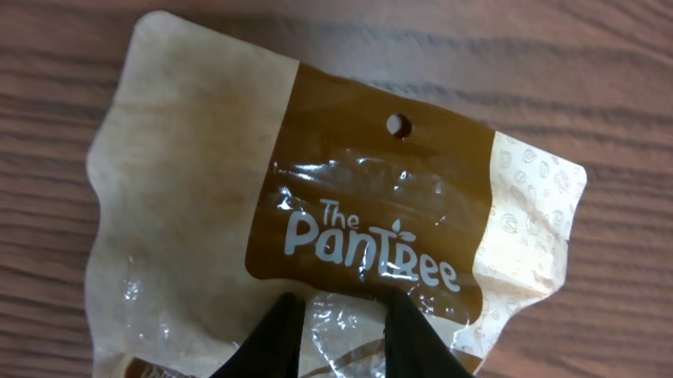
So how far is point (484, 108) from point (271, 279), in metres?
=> 0.087 metres
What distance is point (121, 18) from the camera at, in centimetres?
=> 9.2 centimetres
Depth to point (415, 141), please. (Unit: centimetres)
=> 10.3 centimetres
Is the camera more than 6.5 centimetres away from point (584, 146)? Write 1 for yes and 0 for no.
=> 1
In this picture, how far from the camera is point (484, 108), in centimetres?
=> 11.4 centimetres
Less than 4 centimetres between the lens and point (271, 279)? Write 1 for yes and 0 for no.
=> 0
